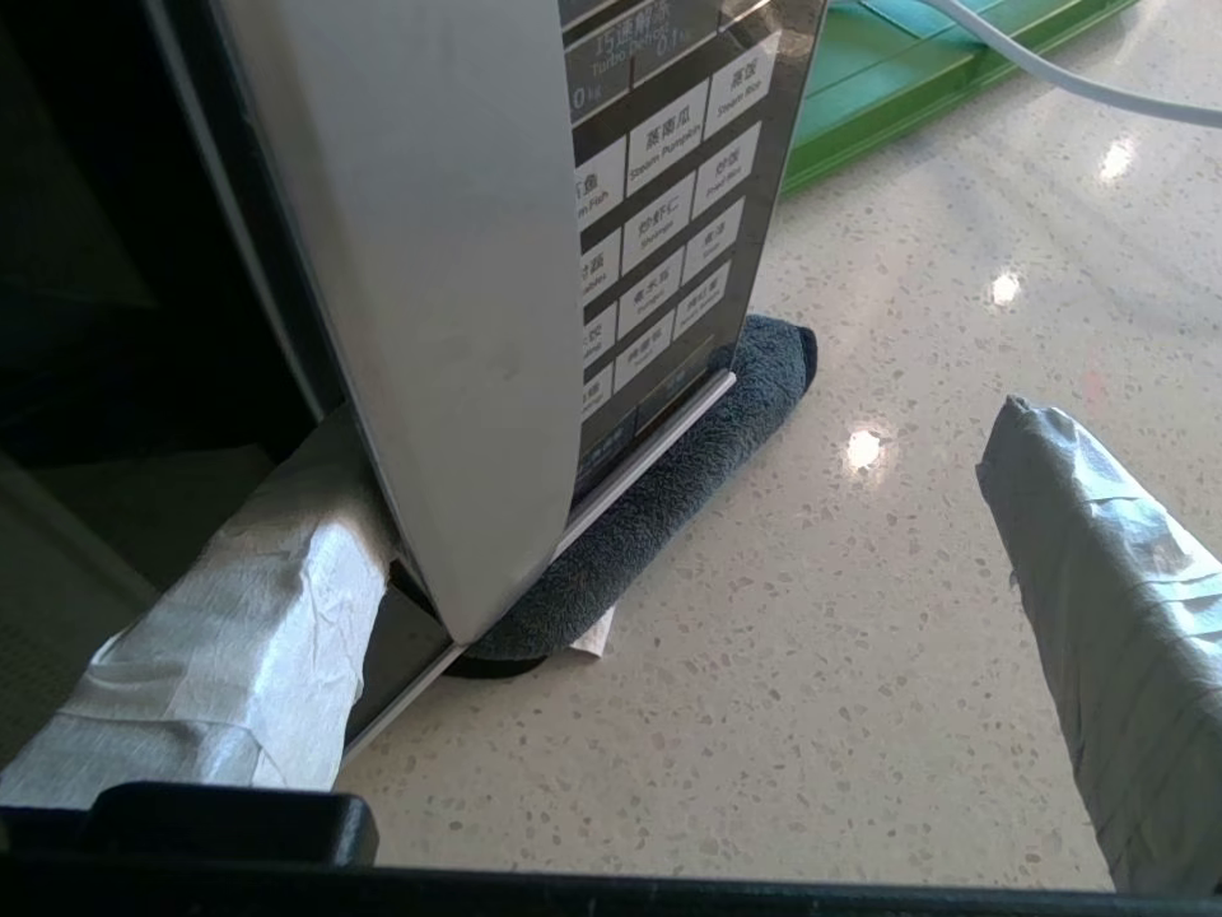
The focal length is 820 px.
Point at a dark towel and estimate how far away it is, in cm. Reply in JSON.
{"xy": [674, 484], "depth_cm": 25.5}
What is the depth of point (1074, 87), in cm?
36.7
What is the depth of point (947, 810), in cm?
22.9
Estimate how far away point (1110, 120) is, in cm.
40.7
